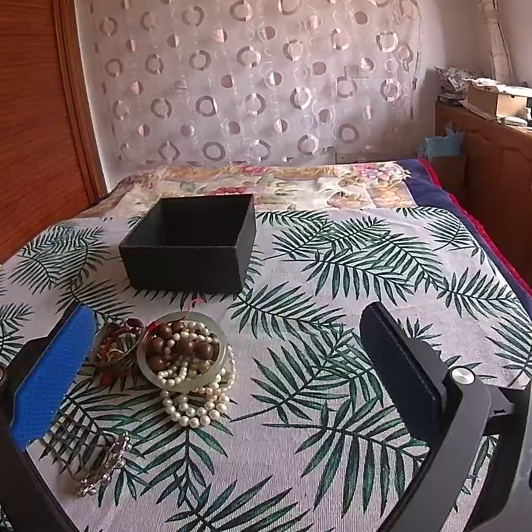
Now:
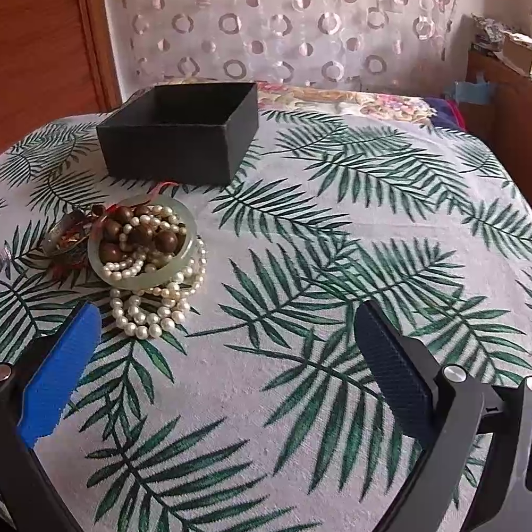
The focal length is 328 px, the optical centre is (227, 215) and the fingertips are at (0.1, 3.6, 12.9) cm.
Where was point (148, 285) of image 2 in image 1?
[195, 387]
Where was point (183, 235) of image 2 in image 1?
[216, 344]
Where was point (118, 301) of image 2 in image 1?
[169, 400]
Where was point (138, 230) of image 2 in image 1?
[181, 344]
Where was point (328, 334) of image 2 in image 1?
[338, 406]
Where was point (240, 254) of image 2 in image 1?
[261, 353]
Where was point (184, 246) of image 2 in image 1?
[219, 353]
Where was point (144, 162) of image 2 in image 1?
[163, 276]
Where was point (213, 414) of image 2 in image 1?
[262, 475]
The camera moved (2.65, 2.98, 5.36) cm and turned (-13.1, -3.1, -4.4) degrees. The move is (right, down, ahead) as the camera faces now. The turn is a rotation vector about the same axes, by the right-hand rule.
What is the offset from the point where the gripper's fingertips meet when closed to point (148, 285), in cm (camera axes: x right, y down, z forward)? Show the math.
Match in image 1: (195, 387)
Lens distortion: large, but it has little effect on this depth
Corrected for the turn = (195, 387) rotated by (13.1, 3.1, 4.4) degrees = (206, 298)
Parallax in x = 206 - 148 = 58 px
Pixels from centre = 206 - 227 = -21 px
Depth = (focal length · move right - pixels from centre · move ahead) / parallax = (328 · 2.65 - (-21) · 5.36) / 58 = (869.2 - (-112.56)) / 58 = 981.76 / 58 = 16.9 cm
Right of the camera ≈ -4.2 cm
Down from the camera ≈ 3.8 cm
Offset = (right, down, depth) - fingertips = (-4.2, 3.8, 16.9) - (0.1, 3.6, 12.9) = (-4.3, 0.2, 4.0) cm
Between the fingers? no
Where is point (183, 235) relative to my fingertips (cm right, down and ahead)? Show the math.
Match in image 1: (216, 344)
Lens distortion: small
Corrected for the turn = (216, 344) rotated by (13.1, 3.1, 4.4) degrees = (227, 263)
Parallax in x = 227 - 183 = 44 px
Pixels from centre = 227 - 227 = 0 px
Depth = (focal length · move right - pixels from centre · move ahead) / parallax = (328 · 2.65 - 0 · 5.36) / 44 = (869.2 - 0) / 44 = 869.2 / 44 = 19.8 cm
Right of the camera = (x - centre x) · depth / focal length = (183 - 227) · 19.8 / 328 = -2.7 cm
Down from the camera = (y - centre y) · depth / focal length = (235 - 215) · 19.8 / 328 = 1.2 cm
Offset = (right, down, depth) - fingertips = (-2.7, 1.2, 19.8) - (0.1, 3.6, 12.9) = (-2.8, -2.4, 6.9) cm
Between the fingers? no
